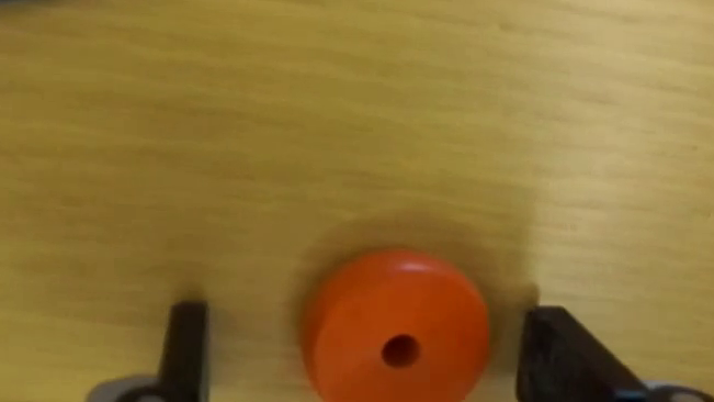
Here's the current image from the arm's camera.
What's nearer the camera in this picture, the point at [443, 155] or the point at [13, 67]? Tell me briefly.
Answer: Going with the point at [13, 67].
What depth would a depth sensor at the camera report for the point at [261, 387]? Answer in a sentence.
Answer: It's 16.7 cm away.
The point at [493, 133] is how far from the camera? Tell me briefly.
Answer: 16.1 cm or so.
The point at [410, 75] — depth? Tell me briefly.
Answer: Looks like 15.4 cm.
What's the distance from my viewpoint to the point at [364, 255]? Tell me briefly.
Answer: Looks like 16.3 cm.
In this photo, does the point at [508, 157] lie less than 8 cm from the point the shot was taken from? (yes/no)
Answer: no
